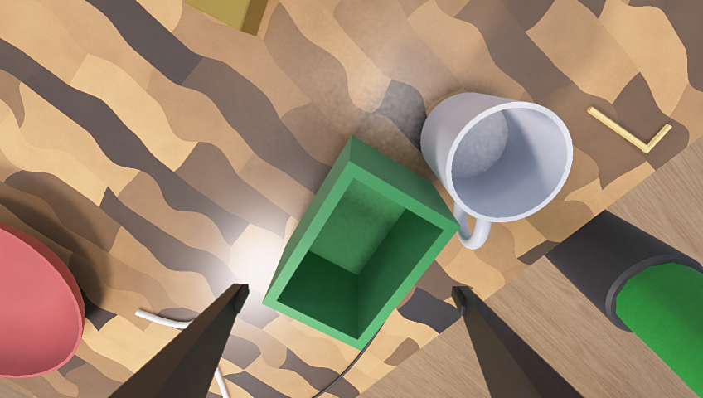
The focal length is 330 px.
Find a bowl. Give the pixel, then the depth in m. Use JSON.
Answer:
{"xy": [36, 307], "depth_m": 0.344}

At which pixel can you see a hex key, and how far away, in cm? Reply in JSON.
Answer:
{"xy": [627, 134], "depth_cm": 27.0}

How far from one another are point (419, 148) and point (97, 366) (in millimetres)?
430

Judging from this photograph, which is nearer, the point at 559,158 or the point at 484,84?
the point at 559,158

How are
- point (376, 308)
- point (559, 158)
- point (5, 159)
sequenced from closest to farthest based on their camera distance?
point (559, 158)
point (376, 308)
point (5, 159)

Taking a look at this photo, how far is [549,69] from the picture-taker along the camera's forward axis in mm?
257

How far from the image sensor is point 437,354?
121.5 centimetres

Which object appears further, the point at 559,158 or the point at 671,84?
the point at 671,84

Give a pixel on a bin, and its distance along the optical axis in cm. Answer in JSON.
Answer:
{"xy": [360, 245], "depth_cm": 31.2}

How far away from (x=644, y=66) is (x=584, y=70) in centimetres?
4.5

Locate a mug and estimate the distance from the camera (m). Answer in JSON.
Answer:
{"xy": [496, 158], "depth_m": 0.279}

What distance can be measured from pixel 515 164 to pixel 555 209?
3.26 inches

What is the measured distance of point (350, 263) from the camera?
0.320 metres

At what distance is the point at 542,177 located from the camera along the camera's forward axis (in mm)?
216

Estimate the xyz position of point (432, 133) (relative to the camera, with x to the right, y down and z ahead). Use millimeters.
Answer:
(59, -48, 242)

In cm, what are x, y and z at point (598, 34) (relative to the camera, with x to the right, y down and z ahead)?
(18.4, -12.3, 24.8)

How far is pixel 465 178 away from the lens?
0.932ft

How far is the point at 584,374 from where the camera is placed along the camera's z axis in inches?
48.69

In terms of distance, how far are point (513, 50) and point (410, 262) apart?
0.178 meters

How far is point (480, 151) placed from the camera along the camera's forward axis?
27.7 centimetres

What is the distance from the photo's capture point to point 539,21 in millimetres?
245
